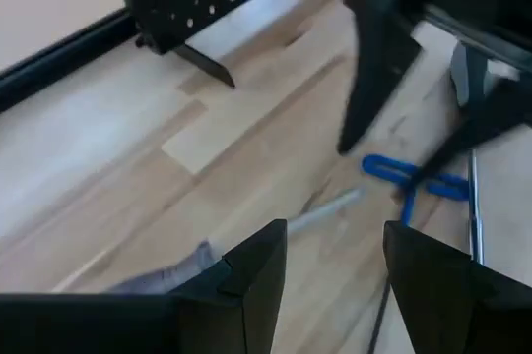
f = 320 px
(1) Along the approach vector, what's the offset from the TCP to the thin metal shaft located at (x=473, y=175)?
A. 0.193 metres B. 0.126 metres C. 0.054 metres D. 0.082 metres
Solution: B. 0.126 metres
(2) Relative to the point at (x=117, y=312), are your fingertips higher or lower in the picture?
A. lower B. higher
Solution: B. higher
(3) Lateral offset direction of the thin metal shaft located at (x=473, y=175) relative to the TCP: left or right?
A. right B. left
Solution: A. right
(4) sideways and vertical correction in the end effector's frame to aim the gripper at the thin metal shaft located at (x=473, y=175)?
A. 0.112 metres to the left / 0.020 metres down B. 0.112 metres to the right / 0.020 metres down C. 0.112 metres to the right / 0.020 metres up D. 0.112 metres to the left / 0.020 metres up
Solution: B. 0.112 metres to the right / 0.020 metres down
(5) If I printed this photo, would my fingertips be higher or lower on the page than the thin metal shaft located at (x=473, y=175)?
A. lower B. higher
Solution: A. lower
